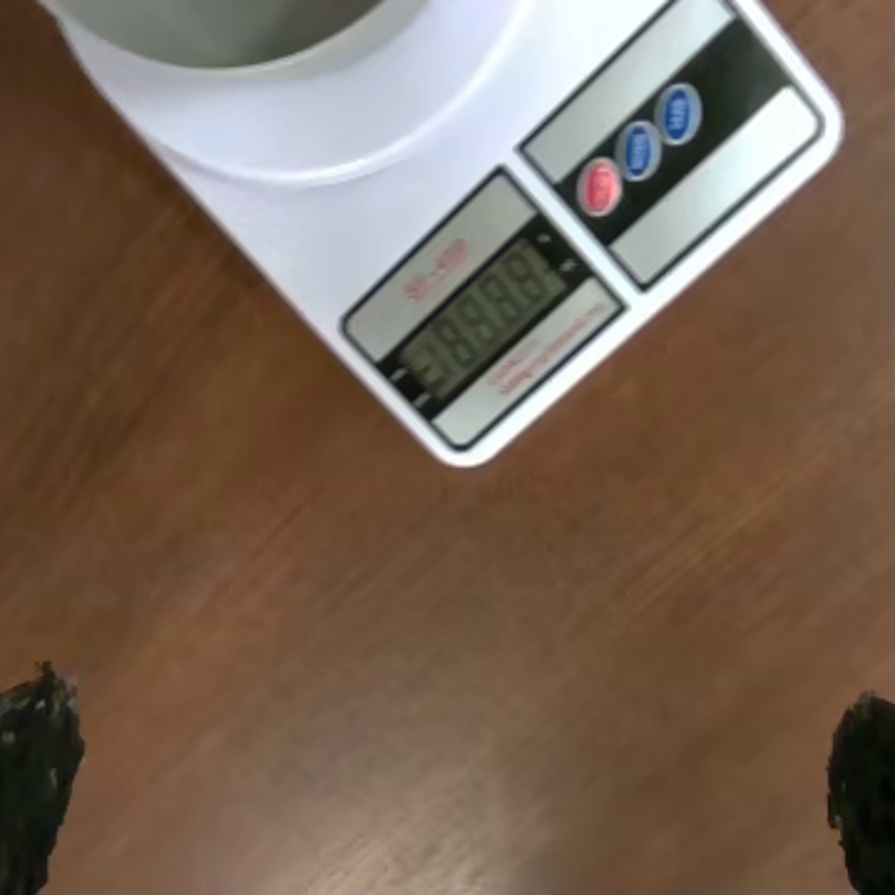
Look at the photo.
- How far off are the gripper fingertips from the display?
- 0.166 m
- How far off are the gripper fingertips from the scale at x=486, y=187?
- 0.176 m
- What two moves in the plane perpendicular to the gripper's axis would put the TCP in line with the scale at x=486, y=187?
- 0.006 m to the right and 0.037 m up
